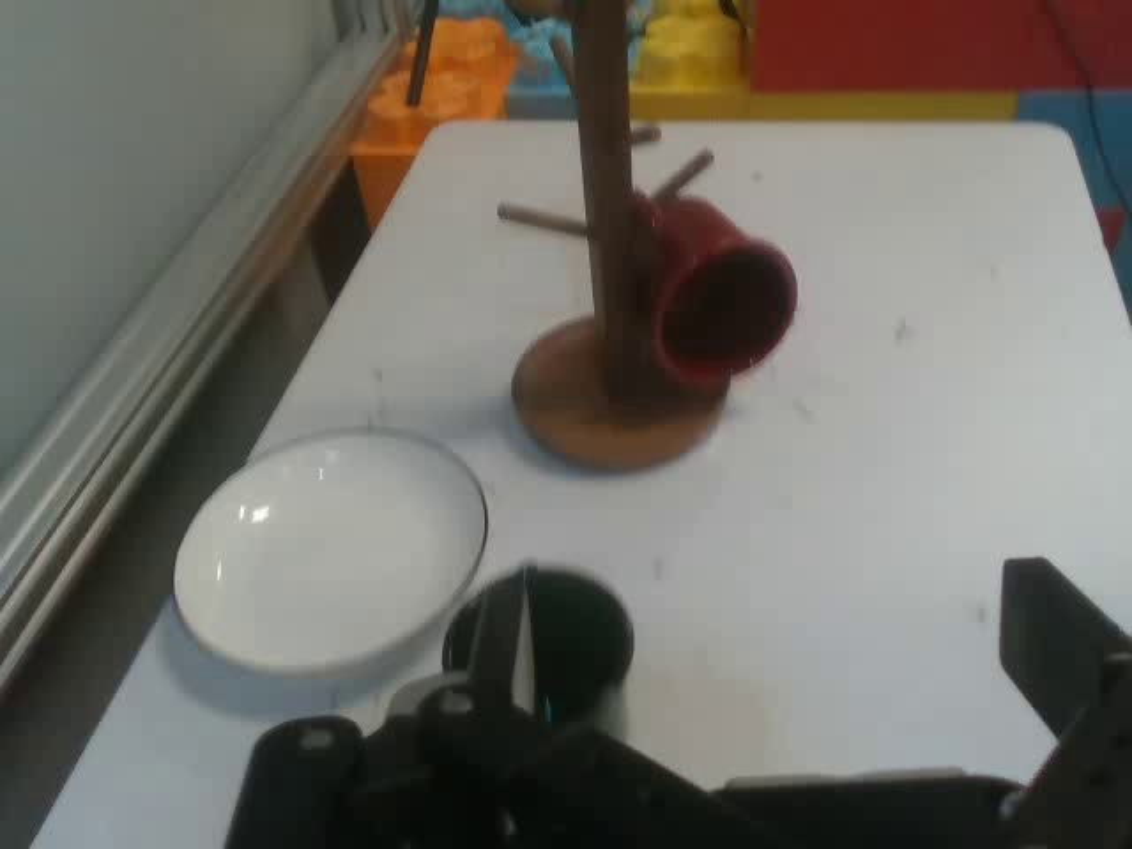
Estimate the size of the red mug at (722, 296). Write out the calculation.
Physical span ≈ 10.8 cm
Opposite edges: (713, 207), (730, 376)
Apparent span = √((730 - 713)² + (376 - 207)²) = 170 px
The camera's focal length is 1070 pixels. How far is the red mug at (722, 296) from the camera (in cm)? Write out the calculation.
Depth = focal length × physical span / apparent span = 1070 × 10.8 / 170 = 68.0 cm
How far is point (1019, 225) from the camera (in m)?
0.86
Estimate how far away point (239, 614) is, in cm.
61.0
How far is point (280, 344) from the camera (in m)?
1.26
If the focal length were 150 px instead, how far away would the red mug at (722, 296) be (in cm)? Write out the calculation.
Depth = focal length × physical span / apparent span = 150 × 10.8 / 170 = 9.5 cm
